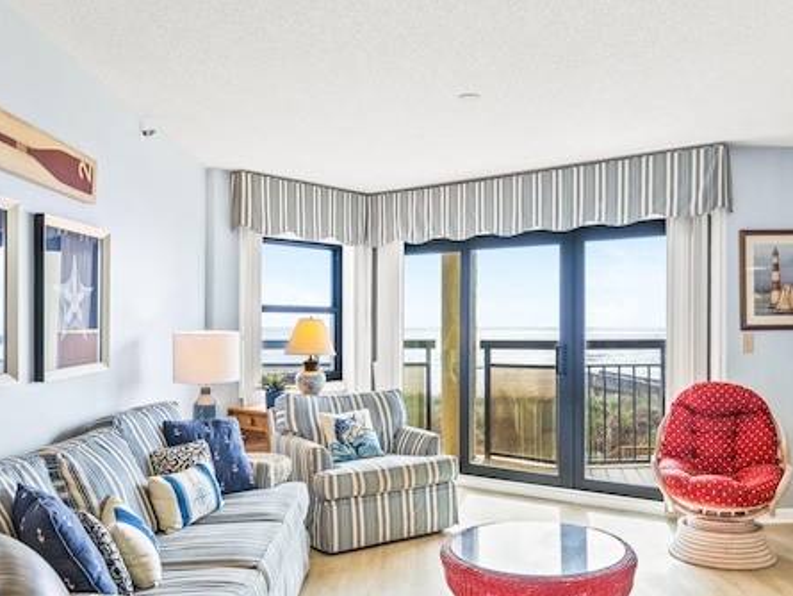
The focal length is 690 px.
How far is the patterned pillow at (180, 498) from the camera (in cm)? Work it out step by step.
Opposite edges: (152, 507), (219, 486)
Real size ≈ 29.8 cm
Apparent size = sqrt((219 - 152)^2 + (507 - 486)^2) = 70 px
Distance = focal length * real size / apparent size = 690 * 29.8 / 70 = 293.7 cm
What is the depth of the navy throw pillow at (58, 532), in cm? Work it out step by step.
Opposite edges: (15, 492), (117, 593)
Real size ≈ 39.4 cm
Apparent size = sqrt((117 - 15)^2 + (593 - 492)^2) = 144 px
Distance = focal length * real size / apparent size = 690 * 39.4 / 144 = 188.8 cm
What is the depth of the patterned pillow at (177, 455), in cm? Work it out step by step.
Opposite edges: (149, 461), (211, 454)
Real size ≈ 28.6 cm
Apparent size = sqrt((211 - 149)^2 + (461 - 454)^2) = 62 px
Distance = focal length * real size / apparent size = 690 * 28.6 / 62 = 318.3 cm
